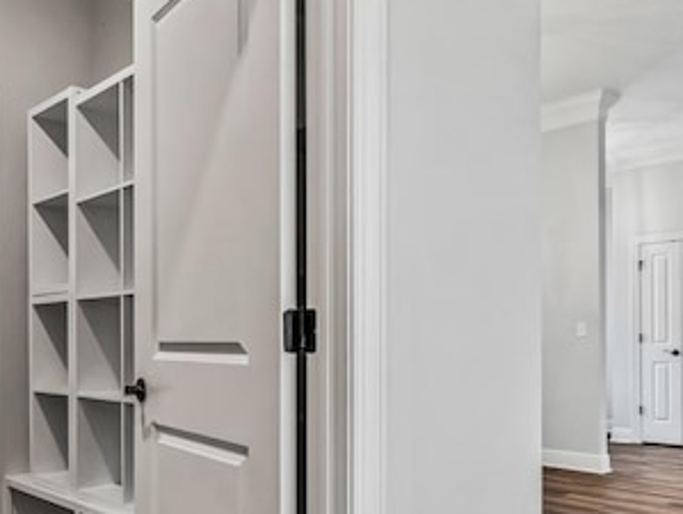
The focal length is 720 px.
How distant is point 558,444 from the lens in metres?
5.61

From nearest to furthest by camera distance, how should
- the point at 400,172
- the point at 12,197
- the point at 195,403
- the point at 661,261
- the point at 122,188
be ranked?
the point at 400,172 → the point at 195,403 → the point at 122,188 → the point at 12,197 → the point at 661,261

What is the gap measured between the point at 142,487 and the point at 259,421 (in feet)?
2.27

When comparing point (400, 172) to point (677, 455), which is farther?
point (677, 455)

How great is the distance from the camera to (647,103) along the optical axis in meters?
5.79

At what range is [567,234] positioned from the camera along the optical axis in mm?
5844

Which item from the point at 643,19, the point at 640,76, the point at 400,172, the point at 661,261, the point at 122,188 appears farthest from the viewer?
the point at 661,261

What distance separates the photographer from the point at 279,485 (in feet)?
4.51

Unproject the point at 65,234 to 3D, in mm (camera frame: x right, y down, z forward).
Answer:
(-1215, -82, 3445)

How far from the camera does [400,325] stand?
4.61 feet

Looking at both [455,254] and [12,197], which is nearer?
[455,254]

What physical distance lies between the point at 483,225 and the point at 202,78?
2.45ft

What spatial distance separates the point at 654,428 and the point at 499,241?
594 centimetres

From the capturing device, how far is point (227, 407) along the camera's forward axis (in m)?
1.56

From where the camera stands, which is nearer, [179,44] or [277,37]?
[277,37]

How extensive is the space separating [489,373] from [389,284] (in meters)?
0.38

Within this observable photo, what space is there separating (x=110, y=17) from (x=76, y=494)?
2206mm

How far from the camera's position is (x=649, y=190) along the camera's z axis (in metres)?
6.96

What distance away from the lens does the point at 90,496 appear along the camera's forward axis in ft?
9.04

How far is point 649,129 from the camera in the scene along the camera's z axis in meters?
6.40

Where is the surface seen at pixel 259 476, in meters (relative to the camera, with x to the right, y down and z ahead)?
(-0.16, 0.44, 1.44)

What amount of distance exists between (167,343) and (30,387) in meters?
1.76

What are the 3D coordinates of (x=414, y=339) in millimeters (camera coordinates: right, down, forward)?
(152, 169, 1433)
